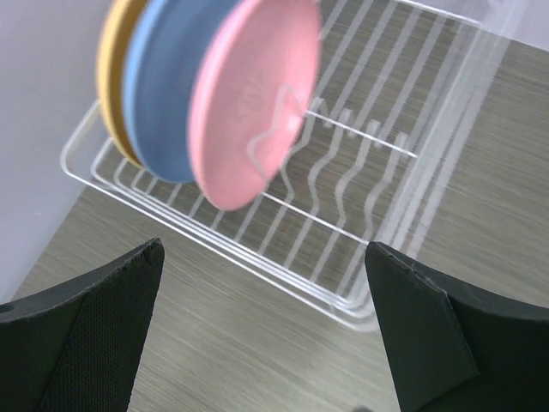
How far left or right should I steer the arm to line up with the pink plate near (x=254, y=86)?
left by 1.4 cm
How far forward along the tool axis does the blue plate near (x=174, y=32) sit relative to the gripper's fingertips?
roughly 18.8 cm
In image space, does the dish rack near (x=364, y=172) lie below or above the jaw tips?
above
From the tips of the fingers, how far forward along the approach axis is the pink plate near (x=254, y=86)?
roughly 19.3 cm
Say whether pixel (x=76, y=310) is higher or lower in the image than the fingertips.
lower
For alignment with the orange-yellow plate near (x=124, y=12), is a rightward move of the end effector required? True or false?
false
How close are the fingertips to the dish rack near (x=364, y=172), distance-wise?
roughly 26.5 cm
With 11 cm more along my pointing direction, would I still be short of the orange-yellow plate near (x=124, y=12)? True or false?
true
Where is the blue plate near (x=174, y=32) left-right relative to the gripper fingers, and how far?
left by 7.3 cm
